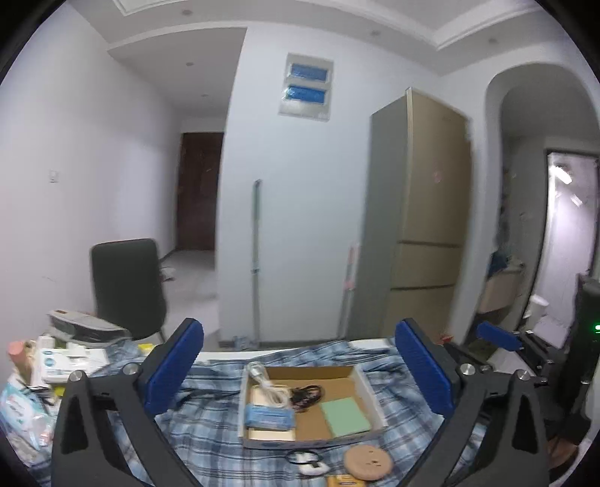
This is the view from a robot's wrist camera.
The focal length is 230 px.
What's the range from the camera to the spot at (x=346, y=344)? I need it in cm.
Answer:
~60.9 centimetres
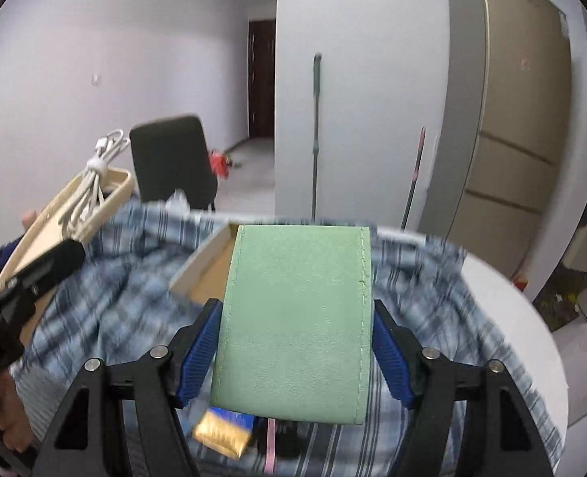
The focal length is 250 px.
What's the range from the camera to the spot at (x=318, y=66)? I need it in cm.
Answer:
~108.3 centimetres
